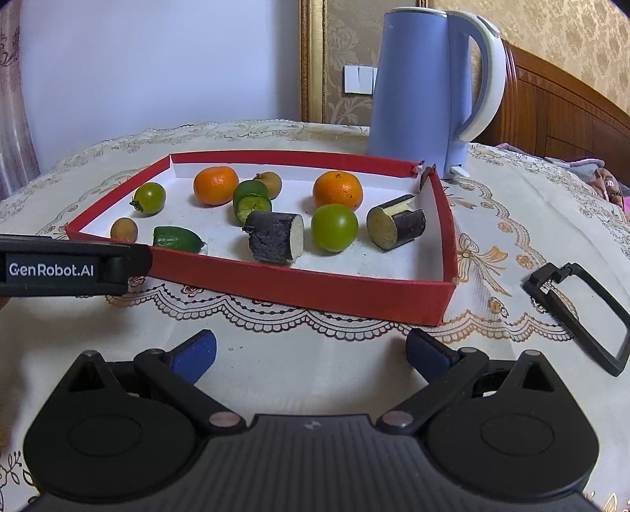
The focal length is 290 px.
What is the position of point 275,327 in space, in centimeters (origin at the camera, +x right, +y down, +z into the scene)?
(-2.1, 3.8, 16.7)

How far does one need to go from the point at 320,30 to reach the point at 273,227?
79.8 cm

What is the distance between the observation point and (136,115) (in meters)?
0.84

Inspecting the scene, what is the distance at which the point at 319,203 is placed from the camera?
25.3 cm

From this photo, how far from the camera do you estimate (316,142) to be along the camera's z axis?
0.47 m

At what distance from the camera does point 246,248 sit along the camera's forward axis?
22.7 centimetres

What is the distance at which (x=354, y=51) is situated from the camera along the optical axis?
0.71m

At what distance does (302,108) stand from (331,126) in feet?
0.99

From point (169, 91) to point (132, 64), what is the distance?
20.4 centimetres

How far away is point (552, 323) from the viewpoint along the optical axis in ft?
0.52

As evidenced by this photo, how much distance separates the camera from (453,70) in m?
0.27

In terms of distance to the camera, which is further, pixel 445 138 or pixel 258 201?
pixel 445 138

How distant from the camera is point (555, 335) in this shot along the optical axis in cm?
15.0

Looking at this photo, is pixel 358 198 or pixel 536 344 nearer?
pixel 536 344

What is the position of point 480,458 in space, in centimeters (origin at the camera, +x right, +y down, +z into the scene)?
(3.2, 3.7, 3.9)

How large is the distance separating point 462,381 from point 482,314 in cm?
12.6

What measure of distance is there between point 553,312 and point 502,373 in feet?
0.48

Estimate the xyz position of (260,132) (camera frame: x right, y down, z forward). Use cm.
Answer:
(-10.0, -25.6, 53.5)

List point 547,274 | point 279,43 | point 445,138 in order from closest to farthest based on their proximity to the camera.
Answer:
point 547,274, point 445,138, point 279,43

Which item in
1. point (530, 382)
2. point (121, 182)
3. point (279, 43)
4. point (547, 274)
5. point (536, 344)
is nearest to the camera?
point (530, 382)

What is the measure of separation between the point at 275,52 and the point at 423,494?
104.1 cm

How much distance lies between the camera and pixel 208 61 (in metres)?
0.77

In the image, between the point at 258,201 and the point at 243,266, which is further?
the point at 258,201
